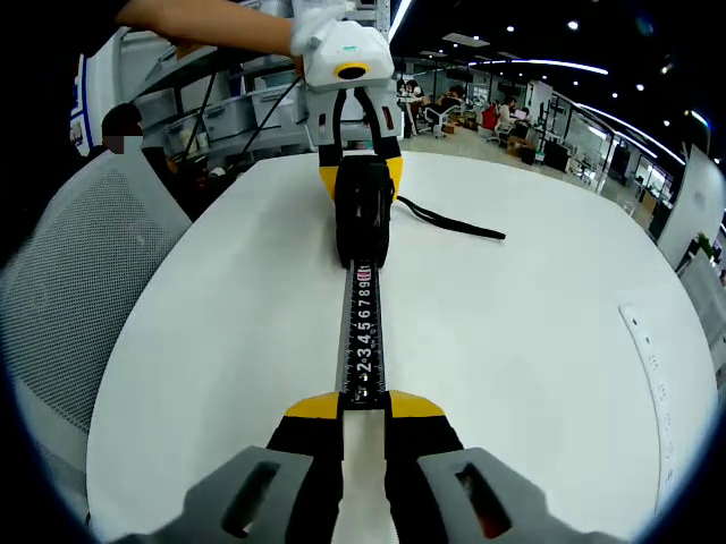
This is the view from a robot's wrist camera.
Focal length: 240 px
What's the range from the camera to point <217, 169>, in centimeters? 86.1cm
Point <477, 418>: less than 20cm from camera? yep
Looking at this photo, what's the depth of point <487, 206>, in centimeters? 30.7cm
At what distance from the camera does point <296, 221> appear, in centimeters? 27.1cm
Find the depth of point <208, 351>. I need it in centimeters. 14.9cm
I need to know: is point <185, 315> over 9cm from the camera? yep
